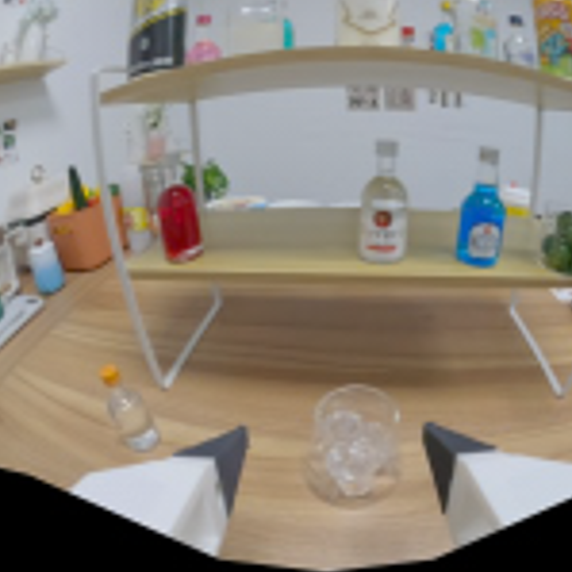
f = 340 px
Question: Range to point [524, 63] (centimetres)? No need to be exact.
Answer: Looks like 22 centimetres.

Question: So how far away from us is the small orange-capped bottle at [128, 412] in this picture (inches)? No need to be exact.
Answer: Close to 11 inches.

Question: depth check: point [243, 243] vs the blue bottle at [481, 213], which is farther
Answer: Point [243, 243] is further.

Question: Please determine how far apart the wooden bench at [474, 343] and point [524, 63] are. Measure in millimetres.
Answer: Roughly 362 millimetres in a straight line.

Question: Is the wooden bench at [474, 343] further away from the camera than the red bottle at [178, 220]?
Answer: Yep

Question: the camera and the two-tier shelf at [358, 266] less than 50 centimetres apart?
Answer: Yep

